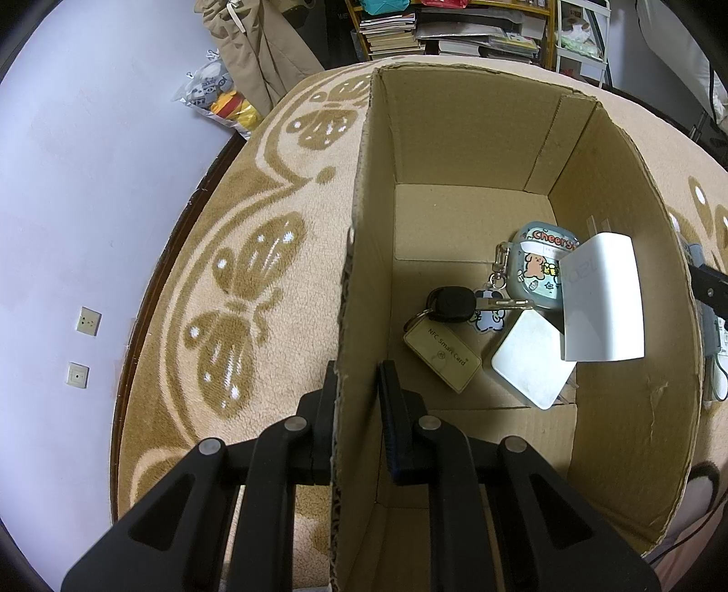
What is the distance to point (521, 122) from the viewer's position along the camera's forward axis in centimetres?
12.9

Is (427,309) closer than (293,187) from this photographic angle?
Yes

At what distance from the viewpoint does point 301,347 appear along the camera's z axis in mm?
206

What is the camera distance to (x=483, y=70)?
0.342ft

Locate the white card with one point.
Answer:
(603,298)

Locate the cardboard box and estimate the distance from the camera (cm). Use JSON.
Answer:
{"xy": [460, 132], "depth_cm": 15.1}

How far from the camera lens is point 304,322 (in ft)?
0.698

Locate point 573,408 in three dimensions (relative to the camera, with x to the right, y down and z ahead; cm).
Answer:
(14.4, 7.5, 13.8)

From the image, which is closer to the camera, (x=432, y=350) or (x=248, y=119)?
(x=432, y=350)

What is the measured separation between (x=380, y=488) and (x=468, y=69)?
24.8cm

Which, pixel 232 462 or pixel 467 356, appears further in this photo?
pixel 467 356

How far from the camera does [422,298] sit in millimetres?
182

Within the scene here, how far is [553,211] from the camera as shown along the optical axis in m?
0.181

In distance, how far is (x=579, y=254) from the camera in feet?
0.376

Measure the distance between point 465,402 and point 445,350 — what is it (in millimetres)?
36

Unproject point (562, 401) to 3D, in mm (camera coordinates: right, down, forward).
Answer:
(135, 69, 142)

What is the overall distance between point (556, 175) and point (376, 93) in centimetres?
15.0

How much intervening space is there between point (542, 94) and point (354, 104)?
0.875 ft

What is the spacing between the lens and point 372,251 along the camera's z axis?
11.0 cm
